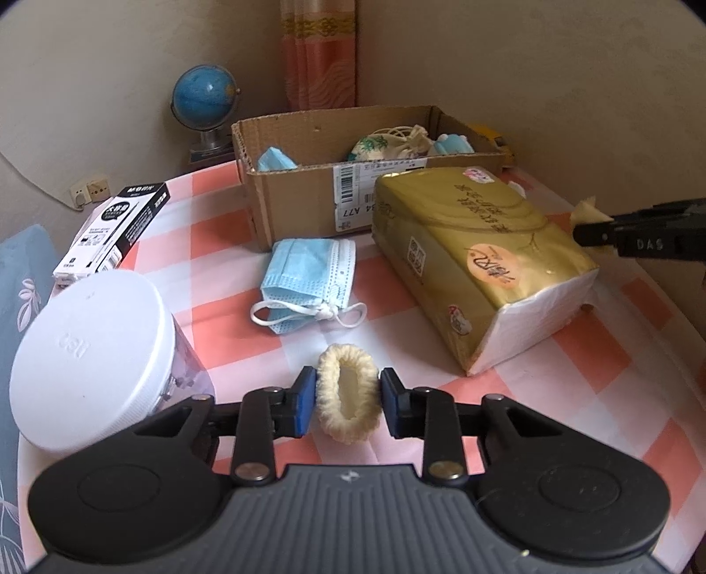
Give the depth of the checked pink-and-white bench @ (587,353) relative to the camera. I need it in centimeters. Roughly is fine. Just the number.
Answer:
18
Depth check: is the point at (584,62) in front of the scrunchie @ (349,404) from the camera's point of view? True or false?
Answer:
false
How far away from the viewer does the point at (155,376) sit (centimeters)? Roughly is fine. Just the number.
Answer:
10
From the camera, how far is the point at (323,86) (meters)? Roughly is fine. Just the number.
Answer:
0.68
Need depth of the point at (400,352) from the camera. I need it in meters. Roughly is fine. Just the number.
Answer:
0.19
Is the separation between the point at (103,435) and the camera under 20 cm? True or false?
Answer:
true
